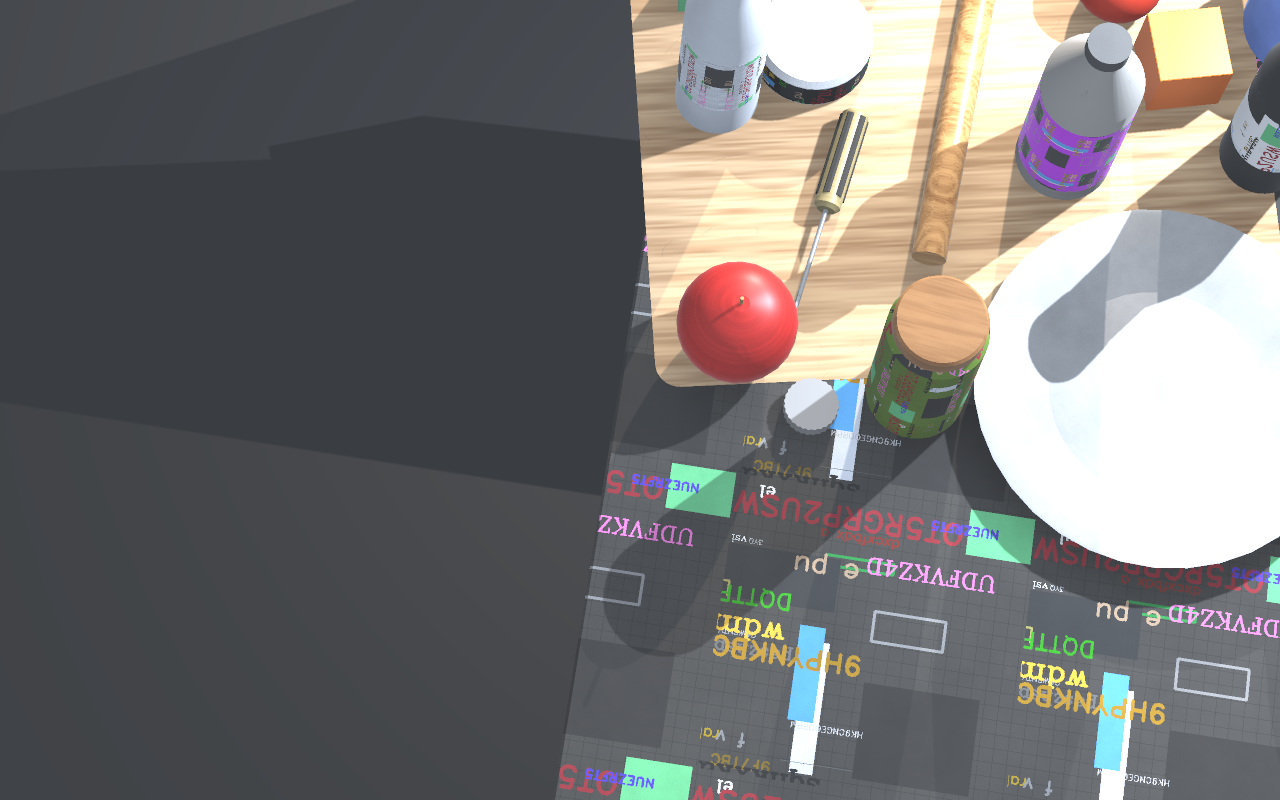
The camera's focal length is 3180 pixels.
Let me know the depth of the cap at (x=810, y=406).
Estimated at 2.2 meters.
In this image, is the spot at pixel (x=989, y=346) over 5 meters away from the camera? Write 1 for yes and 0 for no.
0
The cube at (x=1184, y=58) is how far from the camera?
That's 2.3 meters.
